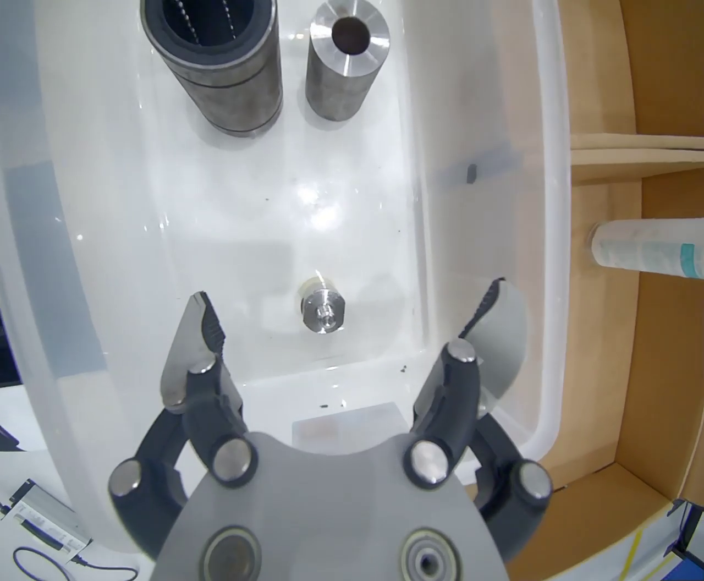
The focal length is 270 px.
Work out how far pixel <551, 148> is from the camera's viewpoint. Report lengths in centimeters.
9.0 centimeters
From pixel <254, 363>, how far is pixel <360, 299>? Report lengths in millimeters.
88 millimeters
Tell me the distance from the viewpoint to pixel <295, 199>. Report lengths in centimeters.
17.4 centimeters
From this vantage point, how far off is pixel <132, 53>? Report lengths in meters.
0.144 meters
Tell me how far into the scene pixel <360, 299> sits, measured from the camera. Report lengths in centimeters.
19.1 centimeters
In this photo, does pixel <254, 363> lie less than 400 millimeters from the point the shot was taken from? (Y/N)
Y
